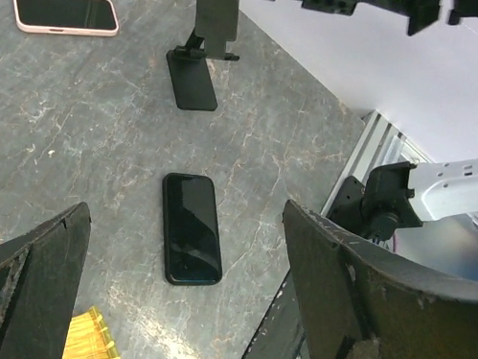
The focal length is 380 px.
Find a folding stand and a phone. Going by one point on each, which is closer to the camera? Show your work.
Folding stand: pixel (216, 29), depth ≈ 54.2 cm
Phone: pixel (192, 251), depth ≈ 48.7 cm
Compare the depths: 48.7 < 54.2
Closer: phone
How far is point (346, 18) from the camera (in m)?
0.709
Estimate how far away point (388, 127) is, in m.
0.785
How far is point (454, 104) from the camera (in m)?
0.697
